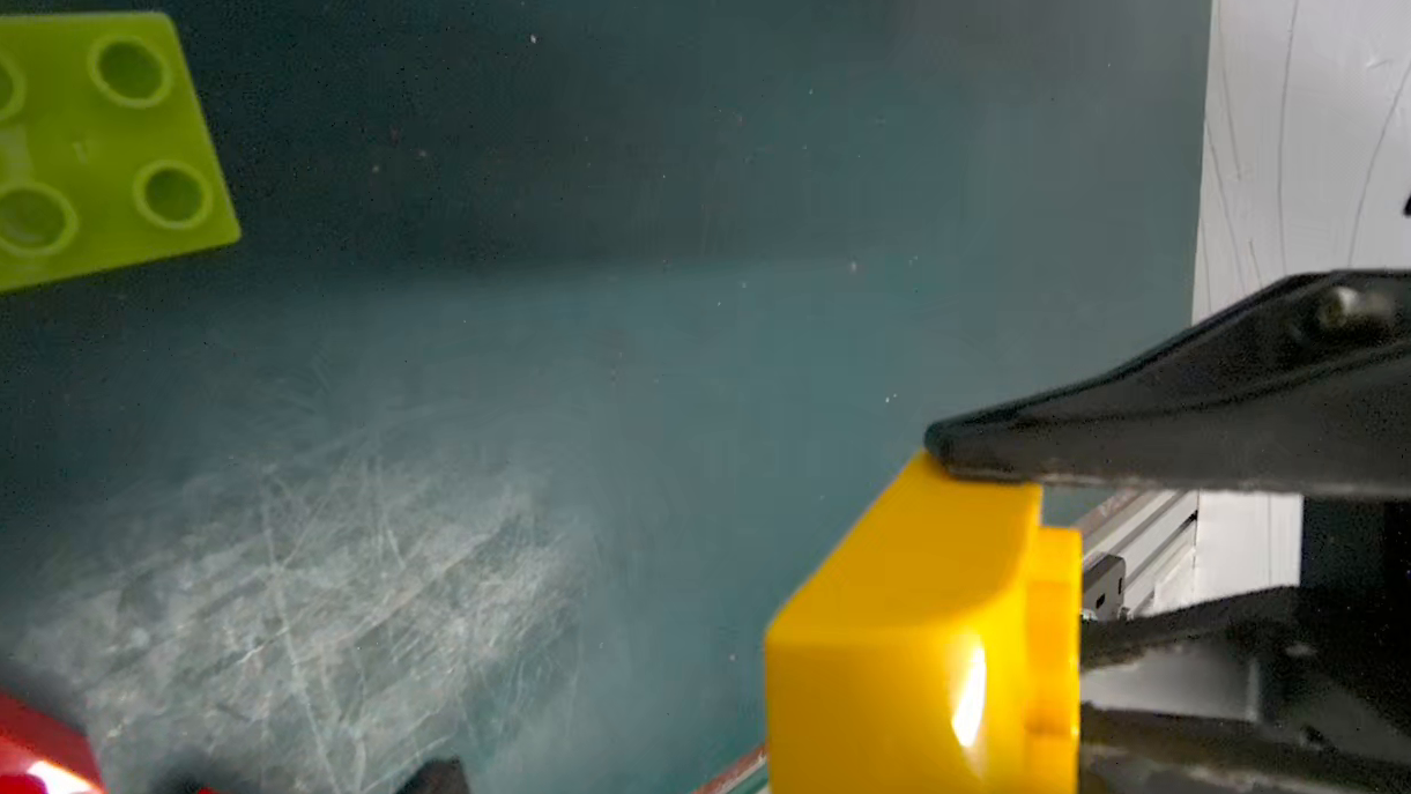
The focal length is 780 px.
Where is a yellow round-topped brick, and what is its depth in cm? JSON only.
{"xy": [925, 704], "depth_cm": 7.3}
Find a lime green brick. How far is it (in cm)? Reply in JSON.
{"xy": [46, 108], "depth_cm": 10.3}
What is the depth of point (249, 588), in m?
0.14
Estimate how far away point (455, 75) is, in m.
0.16
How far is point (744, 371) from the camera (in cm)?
22.7
